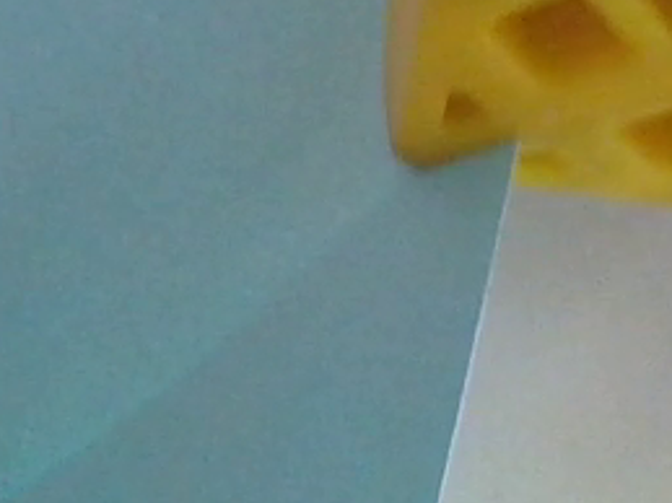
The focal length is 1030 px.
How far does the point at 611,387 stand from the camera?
0.501 ft

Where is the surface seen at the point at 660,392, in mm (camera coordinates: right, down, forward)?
(49, 21, 151)

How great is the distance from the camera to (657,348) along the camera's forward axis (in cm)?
15.6

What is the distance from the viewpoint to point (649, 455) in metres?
0.15

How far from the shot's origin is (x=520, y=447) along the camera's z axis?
0.485ft

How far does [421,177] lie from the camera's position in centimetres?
11.2

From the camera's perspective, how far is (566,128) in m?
0.10

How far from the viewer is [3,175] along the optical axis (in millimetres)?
178

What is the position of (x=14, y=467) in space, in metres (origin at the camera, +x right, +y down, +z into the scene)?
(-0.046, 0.031, 0.150)

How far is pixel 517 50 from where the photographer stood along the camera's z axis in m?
0.09

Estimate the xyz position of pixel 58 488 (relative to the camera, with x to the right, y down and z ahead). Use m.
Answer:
(-0.039, 0.033, 0.145)

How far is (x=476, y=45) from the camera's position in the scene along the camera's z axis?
8.8 centimetres
